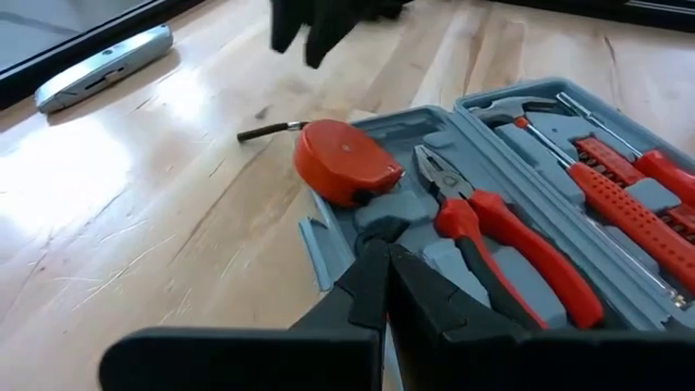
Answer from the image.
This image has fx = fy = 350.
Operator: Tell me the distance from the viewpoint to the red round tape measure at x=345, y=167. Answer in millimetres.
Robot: 213 millimetres.
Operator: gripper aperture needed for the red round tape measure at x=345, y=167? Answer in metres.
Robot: 0.063 metres.
